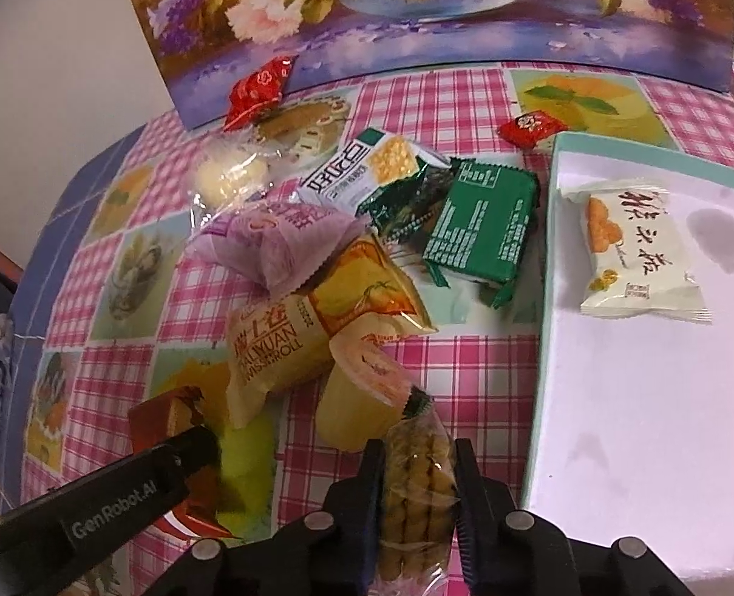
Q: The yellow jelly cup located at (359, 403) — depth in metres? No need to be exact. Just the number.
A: 0.13
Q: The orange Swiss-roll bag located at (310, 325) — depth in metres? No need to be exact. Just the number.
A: 0.15
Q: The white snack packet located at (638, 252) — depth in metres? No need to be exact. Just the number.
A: 0.14
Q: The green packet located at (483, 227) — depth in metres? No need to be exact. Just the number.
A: 0.16
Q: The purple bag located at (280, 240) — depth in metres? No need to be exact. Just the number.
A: 0.17
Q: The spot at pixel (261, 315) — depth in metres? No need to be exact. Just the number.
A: 0.16
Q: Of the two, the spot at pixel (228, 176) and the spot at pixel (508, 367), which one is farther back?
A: spot at pixel (228, 176)
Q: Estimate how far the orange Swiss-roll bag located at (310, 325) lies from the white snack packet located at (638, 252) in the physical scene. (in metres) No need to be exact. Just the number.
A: 0.15
